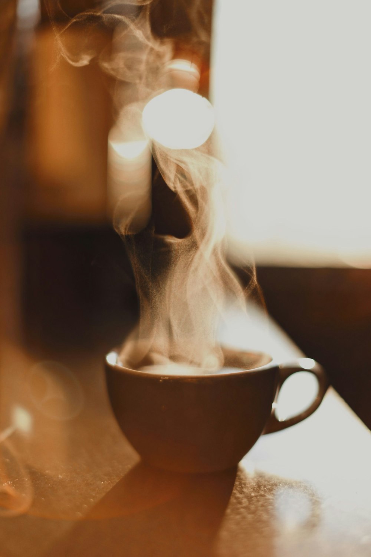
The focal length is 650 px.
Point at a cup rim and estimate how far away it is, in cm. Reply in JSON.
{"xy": [198, 376], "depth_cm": 33.8}
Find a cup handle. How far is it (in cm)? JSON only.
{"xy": [281, 380], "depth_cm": 38.2}
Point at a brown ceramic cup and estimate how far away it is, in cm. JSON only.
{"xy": [202, 410], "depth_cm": 33.9}
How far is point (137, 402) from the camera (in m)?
0.35
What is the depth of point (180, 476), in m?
0.35
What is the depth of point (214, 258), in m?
0.46
